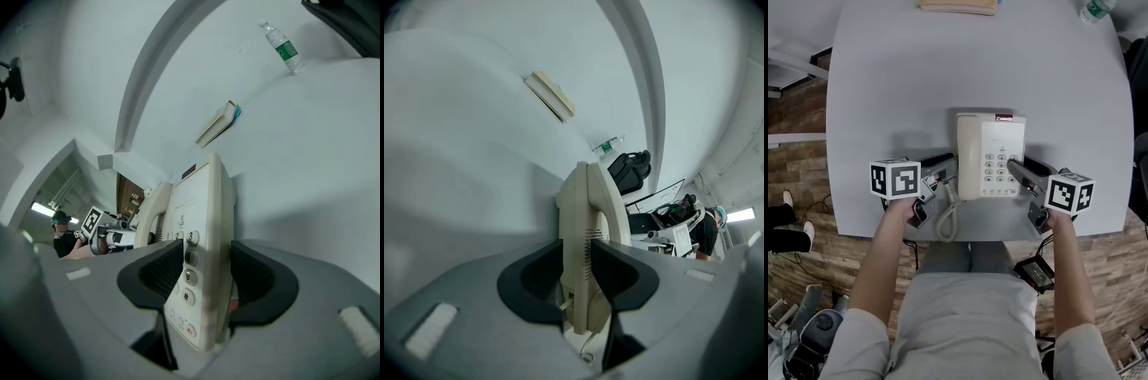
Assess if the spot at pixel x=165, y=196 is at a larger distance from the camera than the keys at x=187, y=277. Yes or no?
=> Yes
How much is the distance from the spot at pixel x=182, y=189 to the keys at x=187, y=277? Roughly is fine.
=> Estimated: 10cm.
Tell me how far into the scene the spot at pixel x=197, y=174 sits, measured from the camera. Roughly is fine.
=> Roughly 13cm.
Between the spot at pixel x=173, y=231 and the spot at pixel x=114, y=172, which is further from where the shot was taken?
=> The spot at pixel x=114, y=172 is the farther one.
